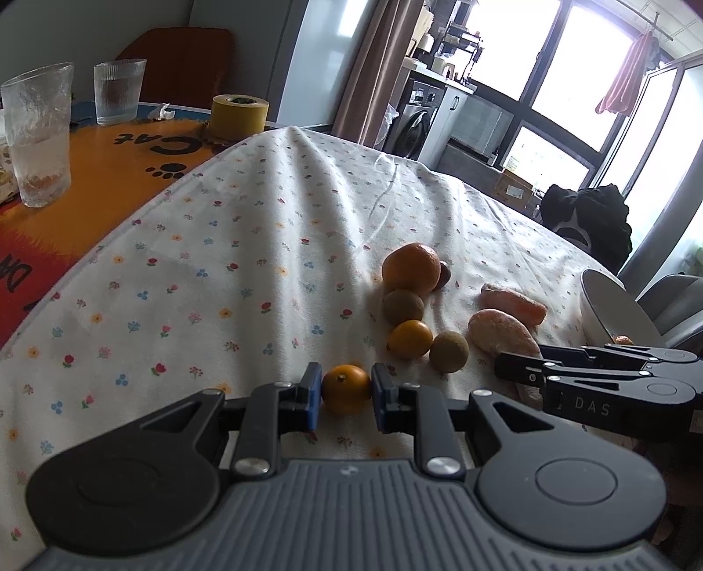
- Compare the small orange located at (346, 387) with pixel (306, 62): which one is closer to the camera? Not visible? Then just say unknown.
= small orange located at (346, 387)
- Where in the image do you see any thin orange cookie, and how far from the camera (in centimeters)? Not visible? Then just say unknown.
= unknown
